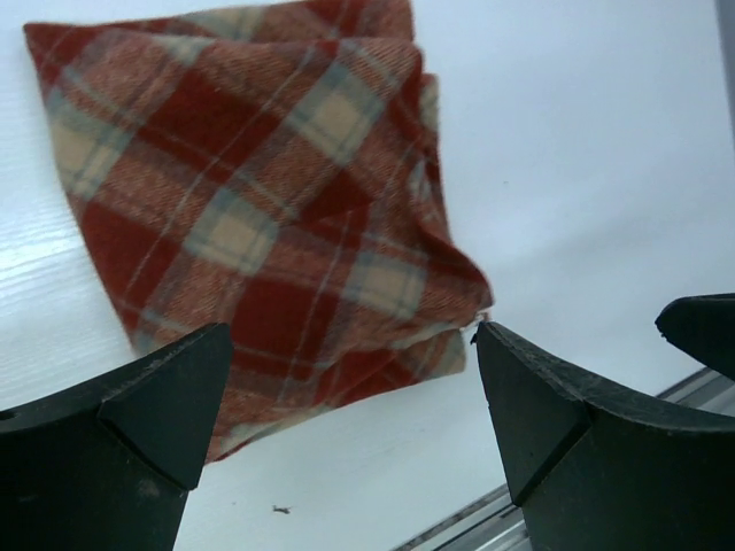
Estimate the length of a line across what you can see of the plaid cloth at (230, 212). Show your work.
Physical span ≈ 20.7 cm
Opposite edges: (88, 250), (438, 159)
Span in pixels = √((438 - 88)² + (250 - 159)²) = 362 px
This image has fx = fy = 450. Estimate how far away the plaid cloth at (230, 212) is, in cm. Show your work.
Distance from the camera = focal length · physical span / span in pixels = 450 · 20.7 / 362 = 25.7 cm
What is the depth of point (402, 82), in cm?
24.3
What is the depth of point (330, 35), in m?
0.267
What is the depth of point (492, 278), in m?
0.357
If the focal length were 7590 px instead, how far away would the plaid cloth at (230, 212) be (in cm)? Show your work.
Distance from the camera = focal length · physical span / span in pixels = 7590 · 20.7 / 362 = 434.0 cm
